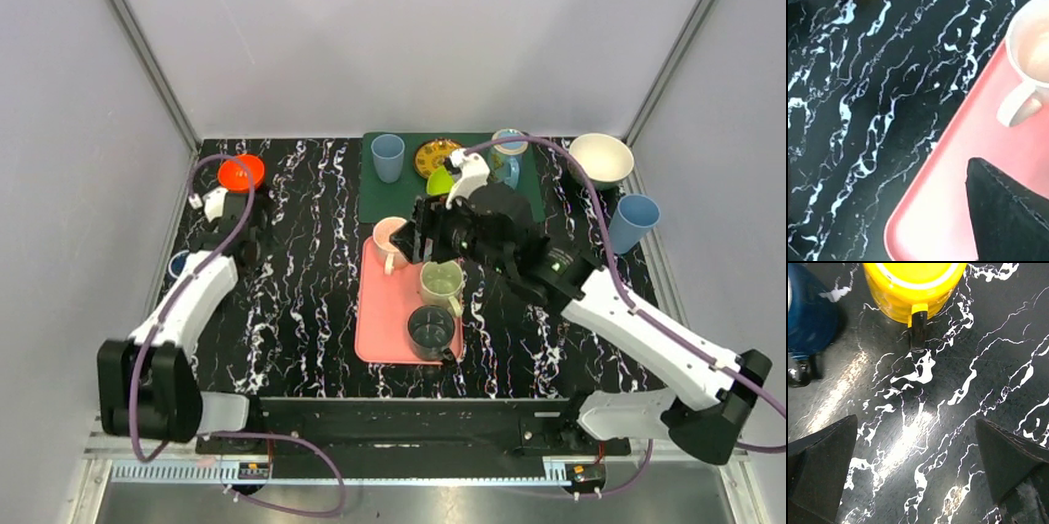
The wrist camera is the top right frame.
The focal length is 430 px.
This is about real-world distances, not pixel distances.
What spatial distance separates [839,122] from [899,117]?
8.3cm

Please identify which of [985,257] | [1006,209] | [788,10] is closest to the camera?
[1006,209]

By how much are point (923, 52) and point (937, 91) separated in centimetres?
5.4

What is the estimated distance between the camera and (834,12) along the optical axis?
1.873ft

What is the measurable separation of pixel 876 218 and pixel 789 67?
24.7 cm

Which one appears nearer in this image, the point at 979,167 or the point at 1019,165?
the point at 979,167

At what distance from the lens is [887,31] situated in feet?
1.75

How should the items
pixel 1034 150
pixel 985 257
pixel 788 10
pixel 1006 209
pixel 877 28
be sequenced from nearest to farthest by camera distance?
pixel 1006 209
pixel 985 257
pixel 1034 150
pixel 877 28
pixel 788 10

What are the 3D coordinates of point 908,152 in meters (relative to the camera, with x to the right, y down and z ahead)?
(-0.012, 0.024, 0.483)

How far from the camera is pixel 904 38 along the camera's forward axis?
521 millimetres

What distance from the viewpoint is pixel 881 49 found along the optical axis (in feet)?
1.74

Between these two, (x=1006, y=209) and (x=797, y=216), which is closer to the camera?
(x=1006, y=209)

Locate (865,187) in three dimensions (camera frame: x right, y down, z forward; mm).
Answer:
(-62, 66, 493)

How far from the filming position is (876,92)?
51.7 centimetres

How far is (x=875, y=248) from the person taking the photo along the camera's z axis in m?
0.47

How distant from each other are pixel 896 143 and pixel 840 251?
139mm

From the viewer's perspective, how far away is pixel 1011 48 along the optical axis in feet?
1.24

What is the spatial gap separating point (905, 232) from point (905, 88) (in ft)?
0.54

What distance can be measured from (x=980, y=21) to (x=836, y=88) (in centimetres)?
19.7

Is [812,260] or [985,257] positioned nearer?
[985,257]

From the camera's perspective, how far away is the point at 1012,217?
0.10 meters

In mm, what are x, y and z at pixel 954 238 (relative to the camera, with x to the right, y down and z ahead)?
(35, 110, 441)

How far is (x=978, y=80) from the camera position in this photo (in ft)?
1.51
